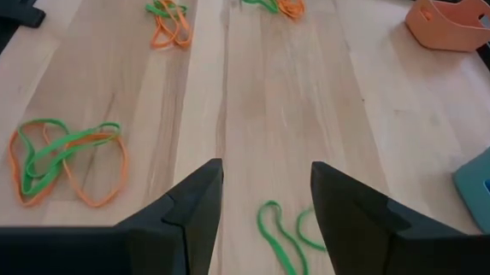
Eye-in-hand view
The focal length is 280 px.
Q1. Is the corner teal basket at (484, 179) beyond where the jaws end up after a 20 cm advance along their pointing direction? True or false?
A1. False.

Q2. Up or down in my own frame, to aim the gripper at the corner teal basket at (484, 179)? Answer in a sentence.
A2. In the gripper's frame, pointing straight at the corner teal basket at (484, 179) requires the gripper to move down.

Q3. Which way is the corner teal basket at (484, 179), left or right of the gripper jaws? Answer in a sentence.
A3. To grasp the corner teal basket at (484, 179), the jaws have to slide right.

